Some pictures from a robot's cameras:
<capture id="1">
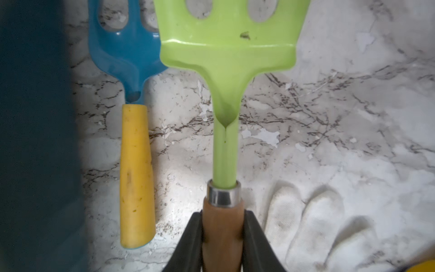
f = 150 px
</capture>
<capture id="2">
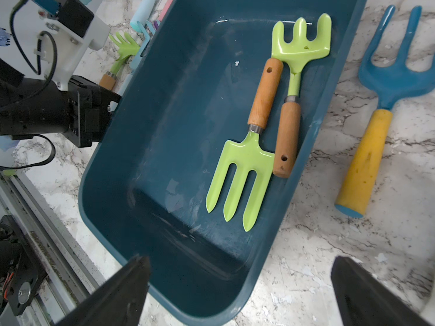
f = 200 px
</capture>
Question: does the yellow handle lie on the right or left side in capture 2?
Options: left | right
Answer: right

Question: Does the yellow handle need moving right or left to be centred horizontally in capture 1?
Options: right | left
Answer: right

